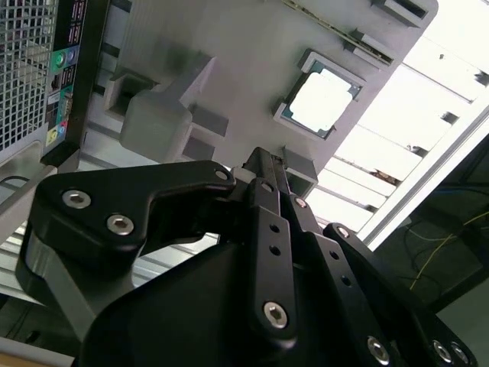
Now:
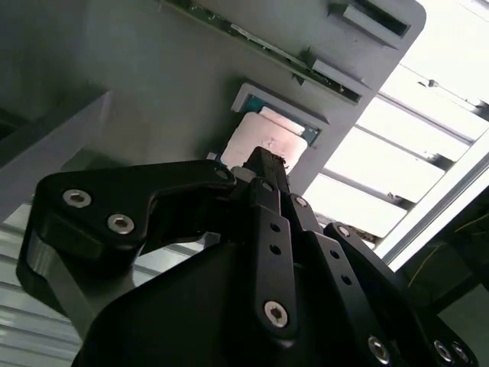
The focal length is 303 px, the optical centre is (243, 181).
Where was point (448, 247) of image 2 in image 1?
[456, 240]
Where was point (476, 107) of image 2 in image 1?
[475, 75]
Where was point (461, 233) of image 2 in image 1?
[470, 226]
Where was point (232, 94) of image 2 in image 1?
[300, 61]
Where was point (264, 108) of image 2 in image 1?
[324, 69]
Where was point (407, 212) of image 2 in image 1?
[422, 158]
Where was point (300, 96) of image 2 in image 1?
[348, 62]
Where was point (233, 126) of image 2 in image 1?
[298, 85]
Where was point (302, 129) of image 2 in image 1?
[349, 86]
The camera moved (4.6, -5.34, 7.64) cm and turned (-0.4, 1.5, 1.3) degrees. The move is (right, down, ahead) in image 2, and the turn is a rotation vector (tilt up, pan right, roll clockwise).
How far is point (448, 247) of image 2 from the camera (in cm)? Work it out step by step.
Match in image 1: (456, 240)
Lens distortion: small
Corrected for the turn = (456, 240) rotated by (0.4, -1.5, -1.3) degrees = (445, 232)
Shift in y = 232 - 247 = -15 px
Pixels from centre = 232 - 181 = 51 px
Depth = (focal length * move down - pixels from centre * move ahead) / shift = (303 * (-5.34) - 51 * 7.64) / (-15) = (-1618.02 - 389.64) / (-15) = -2007.66 / (-15) = 133.8 cm
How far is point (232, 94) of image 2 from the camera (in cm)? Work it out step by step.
Match in image 1: (300, 61)
Lens distortion: small
Corrected for the turn = (300, 61) rotated by (0.4, -1.5, -1.3) degrees = (289, 58)
Shift in x = 289 - 232 = 57 px
Pixels from centre = 289 - 243 = 46 px
Depth = (focal length * move right - pixels from centre * move ahead) / shift = (303 * 4.6 - 46 * 7.64) / 57 = (1393.8 - 351.44) / 57 = 1042.36 / 57 = 18.3 cm
